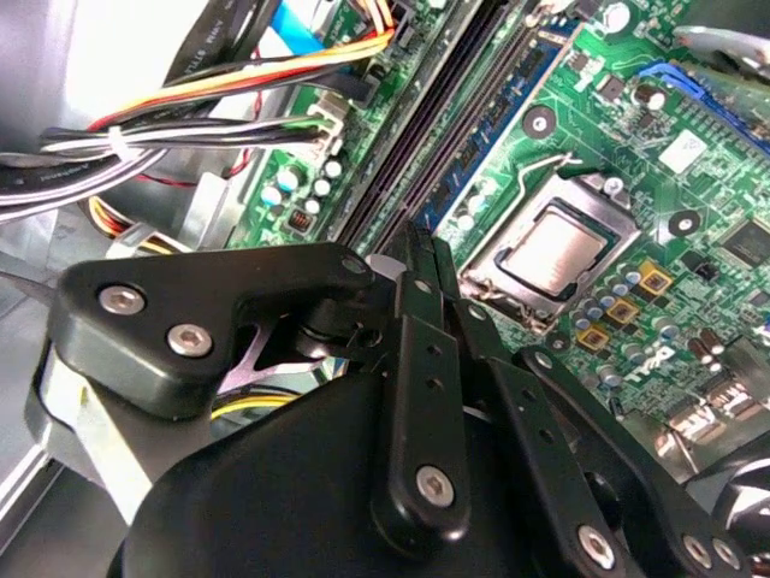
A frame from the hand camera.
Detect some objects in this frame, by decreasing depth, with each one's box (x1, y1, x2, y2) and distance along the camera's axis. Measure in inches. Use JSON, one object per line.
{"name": "yellow cable", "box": [211, 395, 297, 420], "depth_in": 8.3}
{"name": "green motherboard", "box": [231, 0, 770, 467], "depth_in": 7.3}
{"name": "yellow cable", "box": [89, 196, 172, 255], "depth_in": 6.9}
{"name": "blue RAM stick", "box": [415, 19, 580, 231], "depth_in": 6.2}
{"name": "blue RAM stick", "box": [638, 63, 770, 155], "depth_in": 5.8}
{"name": "yellow cable", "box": [119, 31, 392, 113], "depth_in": 5.2}
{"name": "blue cable", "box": [272, 2, 325, 55], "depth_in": 4.9}

